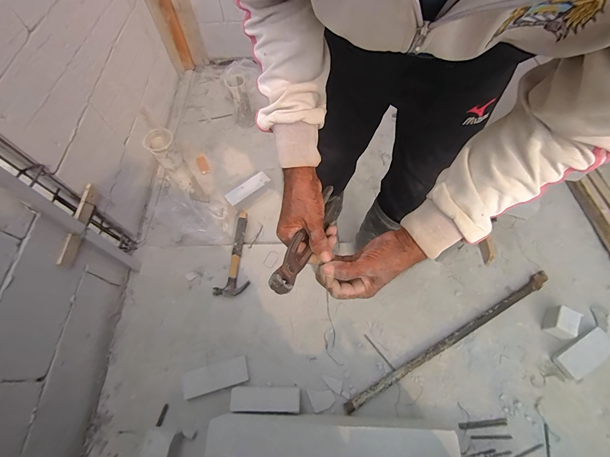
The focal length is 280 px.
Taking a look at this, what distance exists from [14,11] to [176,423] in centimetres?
118.0

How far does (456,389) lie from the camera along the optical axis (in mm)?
906

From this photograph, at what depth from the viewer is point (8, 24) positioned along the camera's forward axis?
0.684 m

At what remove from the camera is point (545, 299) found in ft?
3.316

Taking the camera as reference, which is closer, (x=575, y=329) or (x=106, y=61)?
(x=575, y=329)

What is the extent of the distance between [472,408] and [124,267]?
1281mm

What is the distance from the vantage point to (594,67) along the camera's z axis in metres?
0.211

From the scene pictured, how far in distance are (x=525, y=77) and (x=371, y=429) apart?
0.768 metres

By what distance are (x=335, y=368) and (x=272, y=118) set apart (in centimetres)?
84.5

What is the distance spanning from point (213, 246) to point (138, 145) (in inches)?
20.84

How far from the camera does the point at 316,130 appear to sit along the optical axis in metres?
0.386

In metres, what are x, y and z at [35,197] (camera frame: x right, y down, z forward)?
(-0.680, -0.078, 0.711)

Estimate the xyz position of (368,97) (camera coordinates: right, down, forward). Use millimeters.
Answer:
(126, -261, 560)

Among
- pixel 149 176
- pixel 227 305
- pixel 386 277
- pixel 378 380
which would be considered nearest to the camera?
pixel 386 277

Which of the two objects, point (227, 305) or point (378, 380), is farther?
point (227, 305)

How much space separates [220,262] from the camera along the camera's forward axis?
3.586 feet

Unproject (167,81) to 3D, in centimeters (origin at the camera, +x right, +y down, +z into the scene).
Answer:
(-70.2, -75.1, 143.8)

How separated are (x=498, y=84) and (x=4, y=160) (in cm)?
107.8

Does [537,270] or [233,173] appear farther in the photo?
[233,173]

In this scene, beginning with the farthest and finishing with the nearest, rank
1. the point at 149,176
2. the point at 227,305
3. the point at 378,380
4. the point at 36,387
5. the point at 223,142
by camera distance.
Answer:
the point at 223,142, the point at 149,176, the point at 227,305, the point at 378,380, the point at 36,387

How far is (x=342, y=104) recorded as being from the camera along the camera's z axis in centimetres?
56.9

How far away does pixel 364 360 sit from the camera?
93.6cm

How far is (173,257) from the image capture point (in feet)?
3.674
